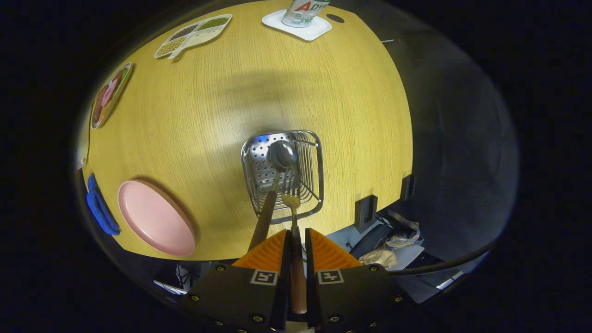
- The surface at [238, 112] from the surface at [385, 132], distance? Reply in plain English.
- The distance is about 317 millimetres.
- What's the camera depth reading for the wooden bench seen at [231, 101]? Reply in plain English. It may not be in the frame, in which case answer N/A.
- Roughly 194 millimetres.
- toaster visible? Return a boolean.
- false
